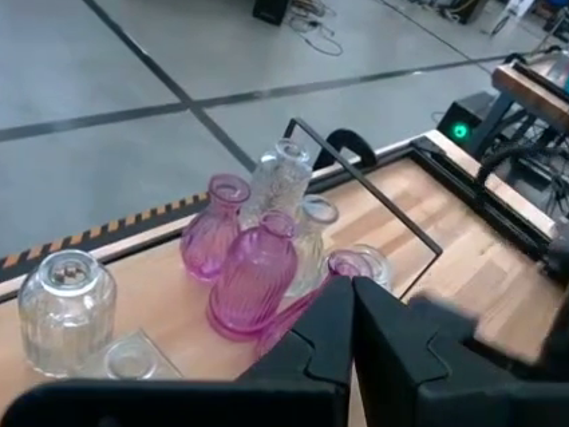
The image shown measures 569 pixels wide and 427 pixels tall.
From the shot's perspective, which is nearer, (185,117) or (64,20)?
(185,117)

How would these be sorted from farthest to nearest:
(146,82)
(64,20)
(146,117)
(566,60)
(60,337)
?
(64,20), (146,82), (146,117), (566,60), (60,337)

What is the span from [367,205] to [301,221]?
0.322m

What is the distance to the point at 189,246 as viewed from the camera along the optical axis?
1.324 feet

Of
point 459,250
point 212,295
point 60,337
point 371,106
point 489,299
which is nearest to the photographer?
point 60,337

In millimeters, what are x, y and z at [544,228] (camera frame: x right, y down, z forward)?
(506, 29, 805)

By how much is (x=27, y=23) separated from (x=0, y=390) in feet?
8.520

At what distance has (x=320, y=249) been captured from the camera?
1.339 feet

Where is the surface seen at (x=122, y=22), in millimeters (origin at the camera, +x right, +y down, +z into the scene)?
(-973, -1157, 2703)

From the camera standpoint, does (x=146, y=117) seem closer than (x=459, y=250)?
No

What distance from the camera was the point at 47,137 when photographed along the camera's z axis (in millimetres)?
1820

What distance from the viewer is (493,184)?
0.864 m

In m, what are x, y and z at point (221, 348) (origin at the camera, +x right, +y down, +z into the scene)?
(-0.055, 0.121, 0.389)

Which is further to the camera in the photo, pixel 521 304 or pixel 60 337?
pixel 521 304

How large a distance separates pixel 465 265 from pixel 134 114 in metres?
1.829

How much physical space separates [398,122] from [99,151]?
194.8 cm

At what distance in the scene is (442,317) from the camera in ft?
0.630

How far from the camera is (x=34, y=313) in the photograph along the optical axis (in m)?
0.284

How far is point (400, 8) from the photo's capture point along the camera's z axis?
5029 millimetres

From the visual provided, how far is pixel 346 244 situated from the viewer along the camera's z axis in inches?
24.03

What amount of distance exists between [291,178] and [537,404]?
375 mm

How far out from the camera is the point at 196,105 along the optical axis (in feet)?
7.609

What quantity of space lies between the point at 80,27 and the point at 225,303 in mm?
2634
